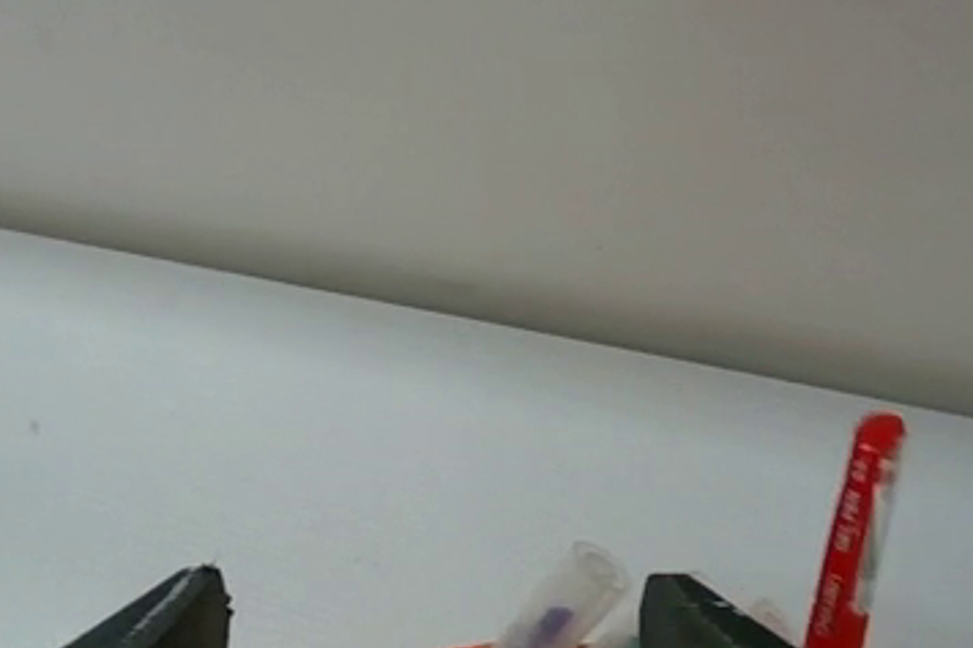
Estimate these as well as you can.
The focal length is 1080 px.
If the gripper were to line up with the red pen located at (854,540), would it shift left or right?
right

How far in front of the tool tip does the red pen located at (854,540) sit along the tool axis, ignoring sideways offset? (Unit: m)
about 0.118 metres

